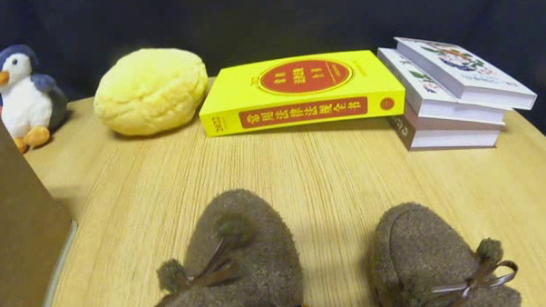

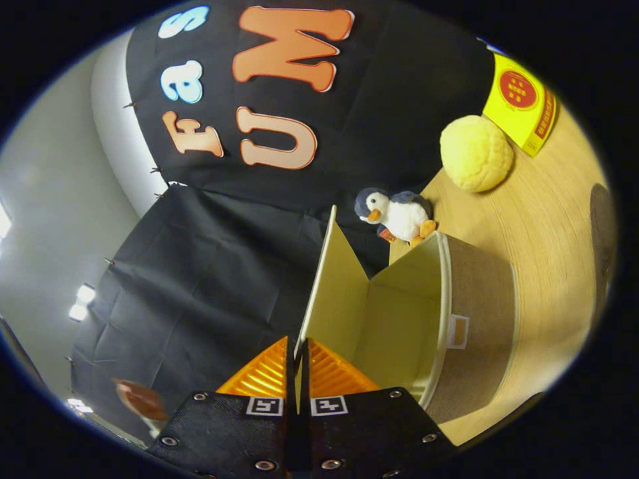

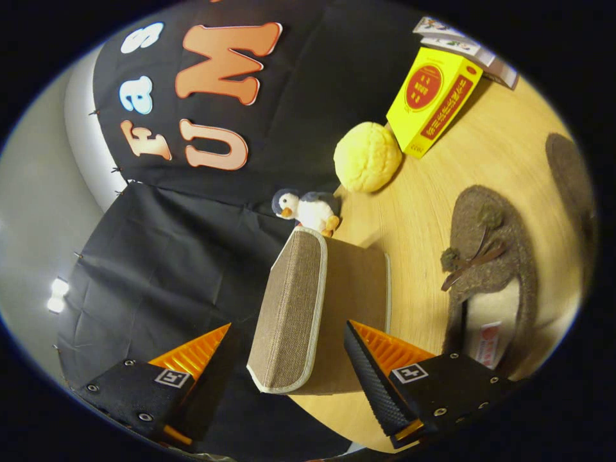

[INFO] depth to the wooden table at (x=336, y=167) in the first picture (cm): 34.3
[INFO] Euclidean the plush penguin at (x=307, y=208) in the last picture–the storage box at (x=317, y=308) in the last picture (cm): 42.3
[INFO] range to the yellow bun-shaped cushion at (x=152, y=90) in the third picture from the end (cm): 36.5
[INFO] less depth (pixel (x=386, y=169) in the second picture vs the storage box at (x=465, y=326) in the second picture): storage box at (x=465, y=326) in the second picture
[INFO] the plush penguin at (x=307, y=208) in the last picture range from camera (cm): 61.8
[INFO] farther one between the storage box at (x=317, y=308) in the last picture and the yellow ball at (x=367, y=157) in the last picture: yellow ball
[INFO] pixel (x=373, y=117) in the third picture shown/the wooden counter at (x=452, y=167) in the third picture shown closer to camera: wooden counter at (x=452, y=167) in the third picture shown
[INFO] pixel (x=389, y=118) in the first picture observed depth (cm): 41.8
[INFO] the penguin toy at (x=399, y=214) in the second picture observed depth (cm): 53.0
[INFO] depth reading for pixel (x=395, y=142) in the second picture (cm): 61.0
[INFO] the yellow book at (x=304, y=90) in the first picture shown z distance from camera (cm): 39.1
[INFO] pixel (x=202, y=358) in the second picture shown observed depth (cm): 68.2
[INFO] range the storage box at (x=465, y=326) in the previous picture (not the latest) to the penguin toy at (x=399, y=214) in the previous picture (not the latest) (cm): 40.8
